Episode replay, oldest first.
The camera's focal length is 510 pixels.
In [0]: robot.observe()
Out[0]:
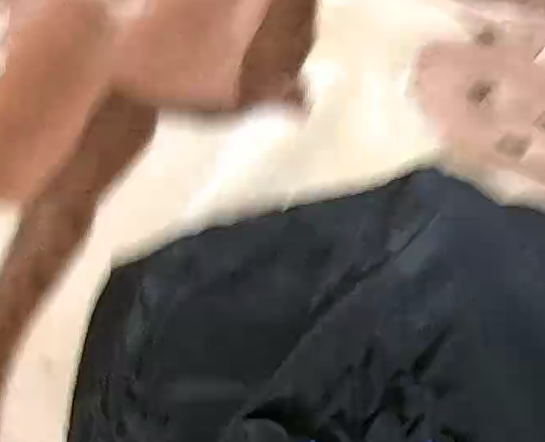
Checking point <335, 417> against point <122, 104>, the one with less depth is point <335, 417>.
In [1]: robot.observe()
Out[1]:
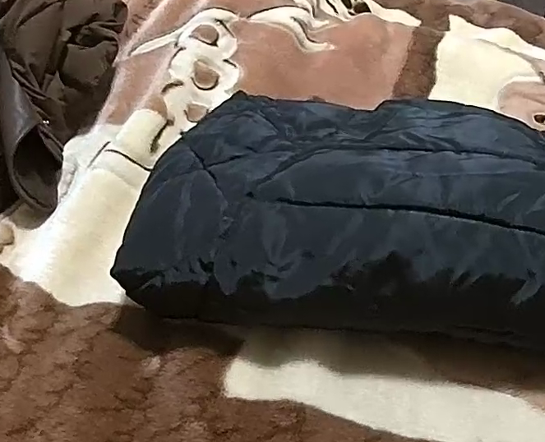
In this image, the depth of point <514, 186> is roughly 35 centimeters.
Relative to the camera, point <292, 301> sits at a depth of 35 centimeters.
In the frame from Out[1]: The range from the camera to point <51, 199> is 55 centimeters.
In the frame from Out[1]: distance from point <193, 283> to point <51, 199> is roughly 28 centimeters
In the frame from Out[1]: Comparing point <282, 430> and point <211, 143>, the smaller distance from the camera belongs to point <282, 430>.
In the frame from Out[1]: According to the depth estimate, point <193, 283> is 36 centimeters from the camera.
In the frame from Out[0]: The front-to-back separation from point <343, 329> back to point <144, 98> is 30 centimeters.
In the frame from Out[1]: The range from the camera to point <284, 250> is 35 centimeters.
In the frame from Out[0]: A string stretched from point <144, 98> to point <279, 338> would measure 35 centimeters.
